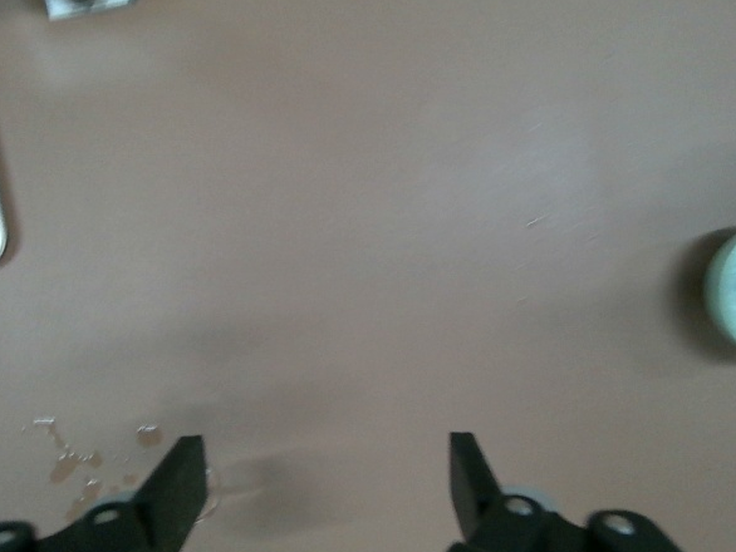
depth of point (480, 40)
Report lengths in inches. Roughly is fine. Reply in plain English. In this image, the depth of point (480, 40) is roughly 18 in.
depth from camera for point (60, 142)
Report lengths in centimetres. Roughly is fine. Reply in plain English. From where the picture was taken, point (60, 142) is about 47 cm away.
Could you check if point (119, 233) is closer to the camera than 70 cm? yep
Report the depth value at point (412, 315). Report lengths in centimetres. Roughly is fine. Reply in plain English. Seen from the camera, point (412, 315) lies at a depth of 48 cm.
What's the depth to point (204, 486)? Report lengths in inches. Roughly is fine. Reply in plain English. Looking through the camera, point (204, 486) is about 6 in away.
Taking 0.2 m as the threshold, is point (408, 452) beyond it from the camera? yep
